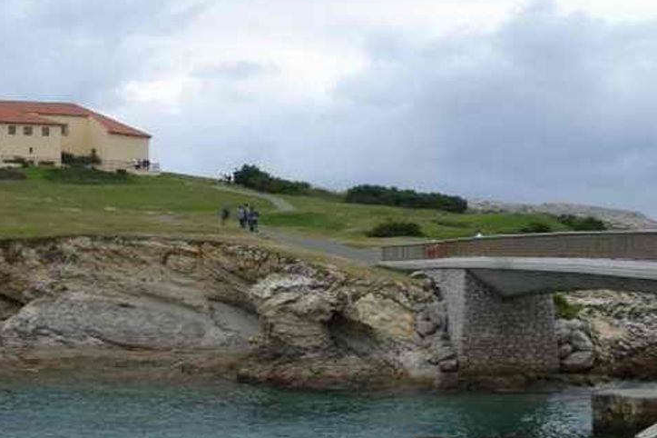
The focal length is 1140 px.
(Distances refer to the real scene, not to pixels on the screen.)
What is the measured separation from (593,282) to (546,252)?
5623 millimetres

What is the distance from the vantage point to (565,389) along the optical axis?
172 ft

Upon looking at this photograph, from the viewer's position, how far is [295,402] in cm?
4645

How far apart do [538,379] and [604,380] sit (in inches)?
136

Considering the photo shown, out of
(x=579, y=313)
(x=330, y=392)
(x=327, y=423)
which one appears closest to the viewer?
(x=327, y=423)

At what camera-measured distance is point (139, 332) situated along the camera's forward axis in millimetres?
56021

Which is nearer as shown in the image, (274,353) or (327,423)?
(327,423)

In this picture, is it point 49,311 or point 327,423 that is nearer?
point 327,423

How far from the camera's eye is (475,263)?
53.0m

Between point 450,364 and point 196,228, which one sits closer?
point 450,364

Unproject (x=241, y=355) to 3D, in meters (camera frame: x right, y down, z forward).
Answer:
(-4.19, 6.62, 54.99)

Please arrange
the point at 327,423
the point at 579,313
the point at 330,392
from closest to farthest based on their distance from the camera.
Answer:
the point at 327,423
the point at 330,392
the point at 579,313

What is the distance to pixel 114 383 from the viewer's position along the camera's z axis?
49898mm

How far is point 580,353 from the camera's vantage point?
5609 cm

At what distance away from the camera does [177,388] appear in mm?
49291

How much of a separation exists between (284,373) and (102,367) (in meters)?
8.94

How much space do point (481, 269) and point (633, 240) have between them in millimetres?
14250

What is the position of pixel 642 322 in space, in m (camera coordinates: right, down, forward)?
(16.82, 5.53, 62.23)

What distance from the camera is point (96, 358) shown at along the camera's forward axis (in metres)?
54.3

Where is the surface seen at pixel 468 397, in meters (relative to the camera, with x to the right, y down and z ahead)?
(5.97, 7.62, 49.06)

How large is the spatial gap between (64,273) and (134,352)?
5.69 metres

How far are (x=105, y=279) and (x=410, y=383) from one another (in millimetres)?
16496

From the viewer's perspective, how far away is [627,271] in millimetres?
36763
